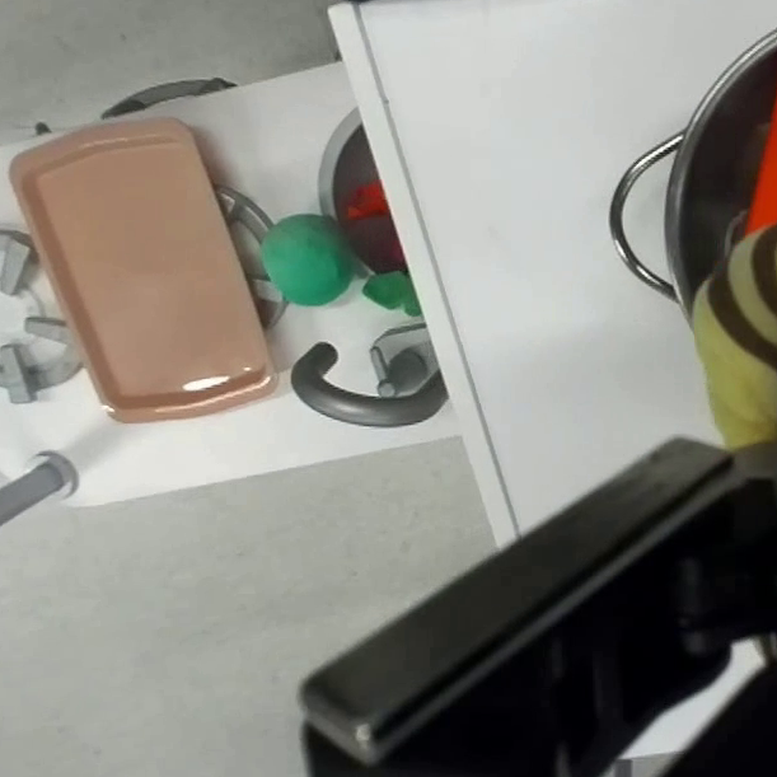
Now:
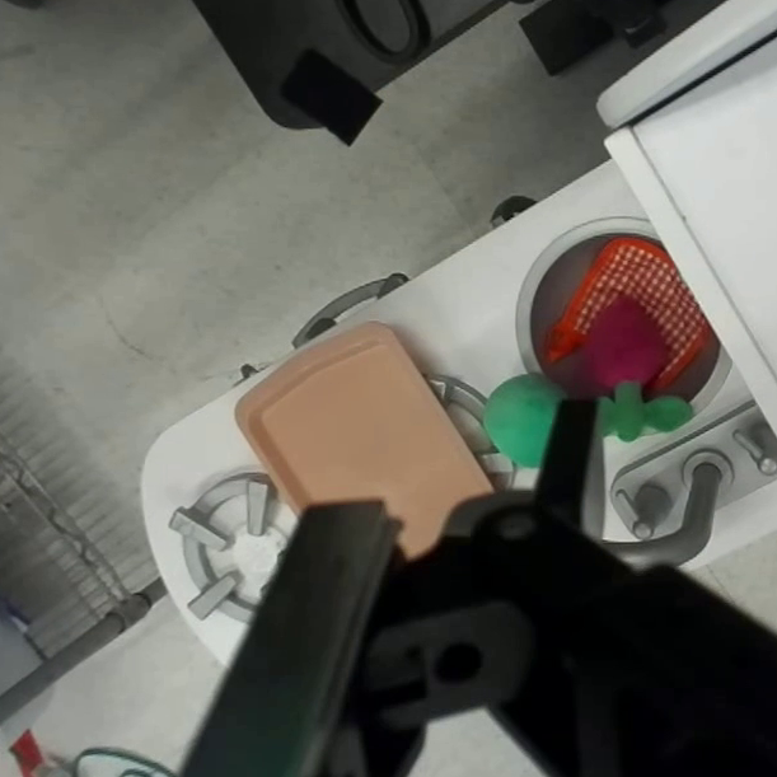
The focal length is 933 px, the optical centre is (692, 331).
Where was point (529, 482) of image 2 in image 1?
[299, 320]
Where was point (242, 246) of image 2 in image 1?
[89, 1]
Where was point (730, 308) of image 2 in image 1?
[410, 197]
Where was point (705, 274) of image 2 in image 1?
[393, 159]
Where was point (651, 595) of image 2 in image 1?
on the gripper
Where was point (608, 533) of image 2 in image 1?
[363, 388]
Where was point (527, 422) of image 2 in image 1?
[303, 260]
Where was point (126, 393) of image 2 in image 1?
out of view
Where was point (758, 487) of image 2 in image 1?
hidden
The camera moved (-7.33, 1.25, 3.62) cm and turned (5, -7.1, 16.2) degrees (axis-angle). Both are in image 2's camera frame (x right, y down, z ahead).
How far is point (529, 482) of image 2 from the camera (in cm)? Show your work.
In image 1: (299, 320)
Lens distortion: small
Corrected for the turn = (299, 320) rotated by (-5, 7.1, -16.2) degrees = (448, 490)
Disparity in x = 448 - 529 = -81 px
Pixels from centre = 448 - 692 = -244 px
Depth = (focal length · move right - pixels from centre · move ahead) / disparity = (933 · (-7.33) - (-244) · 3.62) / (-81) = (-6838.89 - (-883.28)) / (-81) = -5955.61 / (-81) = 73.5 cm
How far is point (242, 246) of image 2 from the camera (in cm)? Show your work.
In image 1: (89, 1)
Lens distortion: small
Corrected for the turn = (89, 1) rotated by (-5, 7.1, -16.2) degrees = (200, 257)
Disparity in x = 200 - 242 = -42 px
Pixels from centre = 200 - 692 = -492 px
Depth = (focal length · move right - pixels from centre · move ahead) / disparity = (933 · (-7.33) - (-492) · 3.62) / (-42) = (-6838.89 - (-1781.04)) / (-42) = -5057.85 / (-42) = 120.4 cm
